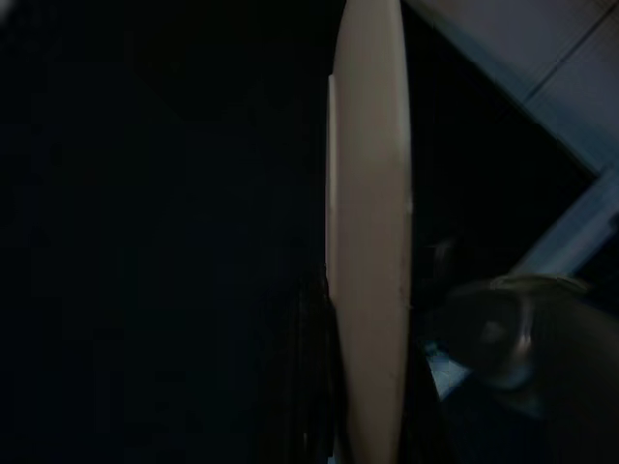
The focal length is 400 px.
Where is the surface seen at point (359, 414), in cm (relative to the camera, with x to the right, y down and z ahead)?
(0.8, 3.3, 6.9)

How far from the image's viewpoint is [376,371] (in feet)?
0.210

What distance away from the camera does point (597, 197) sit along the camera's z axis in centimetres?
60.4

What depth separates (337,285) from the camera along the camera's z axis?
0.086 m

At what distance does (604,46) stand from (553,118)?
12.6 cm

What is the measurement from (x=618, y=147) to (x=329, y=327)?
2.363 ft

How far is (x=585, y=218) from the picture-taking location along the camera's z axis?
0.606 meters

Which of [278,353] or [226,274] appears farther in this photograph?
[226,274]

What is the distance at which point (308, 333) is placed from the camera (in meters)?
0.077

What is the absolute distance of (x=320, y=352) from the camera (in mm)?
73

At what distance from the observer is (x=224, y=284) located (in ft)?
1.890

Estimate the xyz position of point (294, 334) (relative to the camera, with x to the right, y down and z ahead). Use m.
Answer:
(-0.003, 0.022, 0.078)

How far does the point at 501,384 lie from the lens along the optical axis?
0.275 m

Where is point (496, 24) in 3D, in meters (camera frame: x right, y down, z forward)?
(0.280, -0.307, 0.584)

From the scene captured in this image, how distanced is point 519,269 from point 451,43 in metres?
0.362

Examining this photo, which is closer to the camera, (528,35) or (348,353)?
(348,353)

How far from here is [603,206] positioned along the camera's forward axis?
0.605m

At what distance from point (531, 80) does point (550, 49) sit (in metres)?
0.053

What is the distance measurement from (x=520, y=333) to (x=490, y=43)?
0.491m

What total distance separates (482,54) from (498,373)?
492 mm

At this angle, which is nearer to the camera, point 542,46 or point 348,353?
point 348,353
